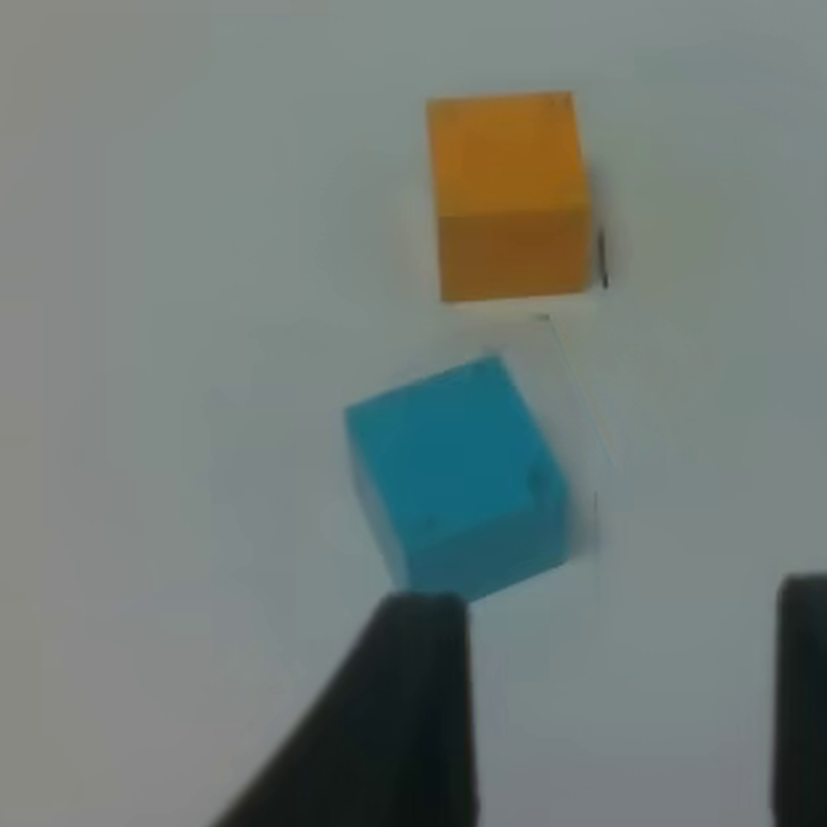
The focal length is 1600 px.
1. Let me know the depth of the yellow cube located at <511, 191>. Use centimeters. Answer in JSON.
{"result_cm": 41.8}
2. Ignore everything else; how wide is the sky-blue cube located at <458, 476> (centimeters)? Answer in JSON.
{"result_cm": 4.4}
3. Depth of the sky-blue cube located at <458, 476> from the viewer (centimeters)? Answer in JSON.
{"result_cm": 36.7}
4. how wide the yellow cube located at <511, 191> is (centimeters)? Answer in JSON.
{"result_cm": 3.9}
